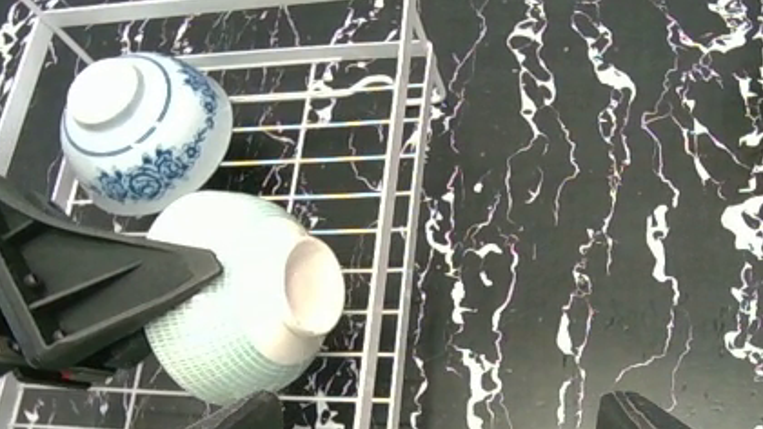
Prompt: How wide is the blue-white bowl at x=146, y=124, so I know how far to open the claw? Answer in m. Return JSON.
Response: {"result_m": 0.103}

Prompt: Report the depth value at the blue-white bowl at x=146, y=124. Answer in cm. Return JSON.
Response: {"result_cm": 44.1}

